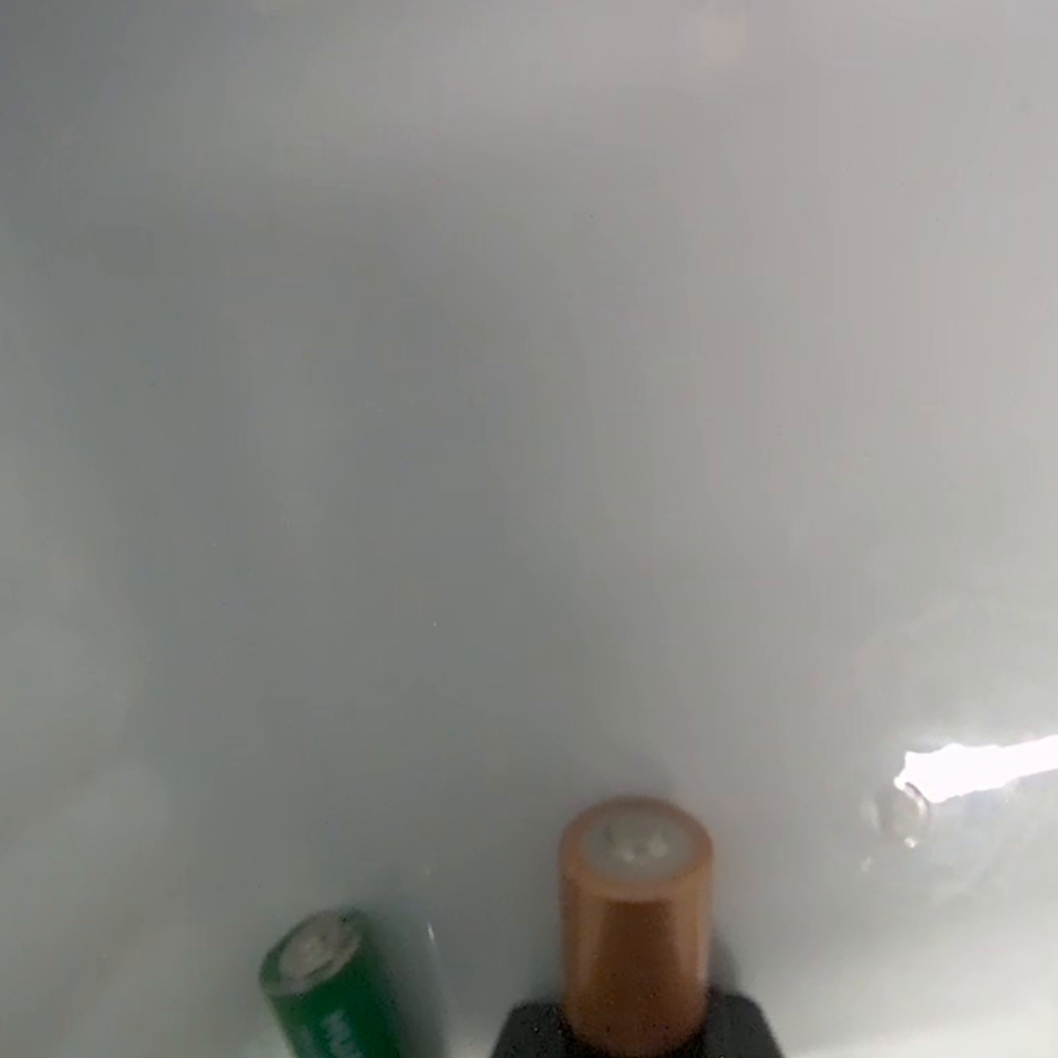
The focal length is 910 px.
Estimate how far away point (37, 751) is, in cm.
8.8
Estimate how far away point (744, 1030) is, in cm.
8.5
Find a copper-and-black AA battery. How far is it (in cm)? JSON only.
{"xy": [636, 853], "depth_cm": 8.2}
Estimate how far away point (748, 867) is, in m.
0.088
